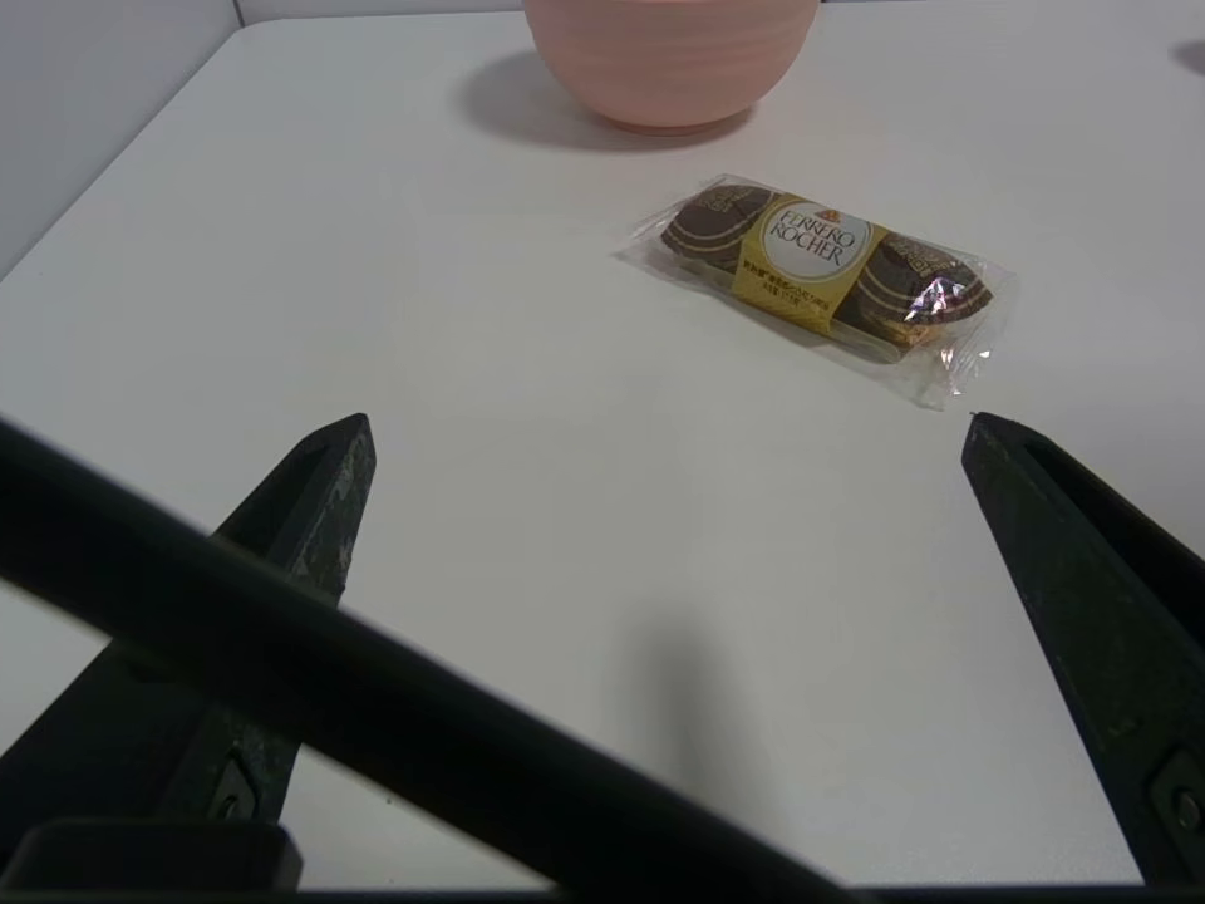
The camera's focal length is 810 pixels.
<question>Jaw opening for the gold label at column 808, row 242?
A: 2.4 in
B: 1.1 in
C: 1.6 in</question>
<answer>C</answer>
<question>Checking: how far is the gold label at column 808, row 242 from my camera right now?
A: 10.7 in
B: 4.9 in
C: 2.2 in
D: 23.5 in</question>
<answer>A</answer>
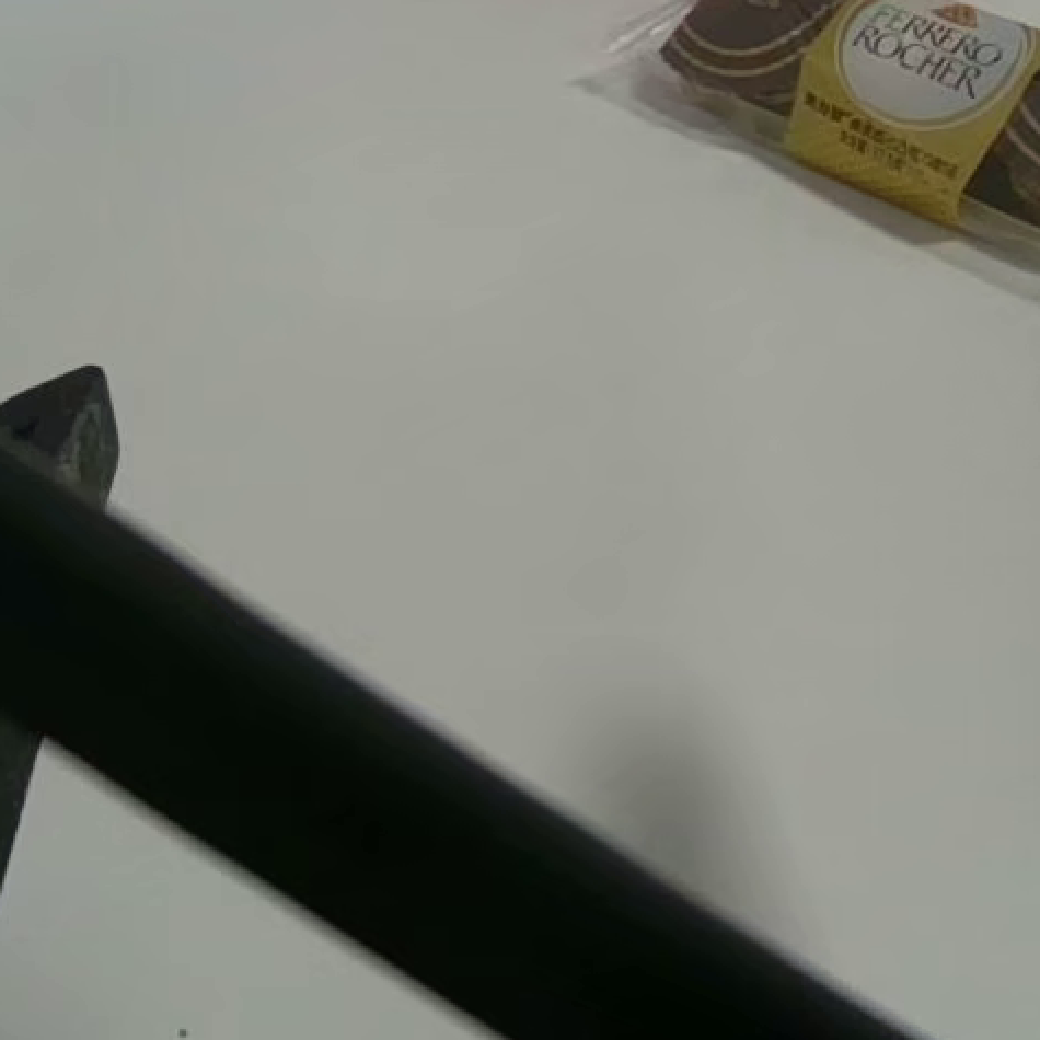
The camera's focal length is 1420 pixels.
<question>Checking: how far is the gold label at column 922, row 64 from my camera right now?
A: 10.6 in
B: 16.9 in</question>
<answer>A</answer>
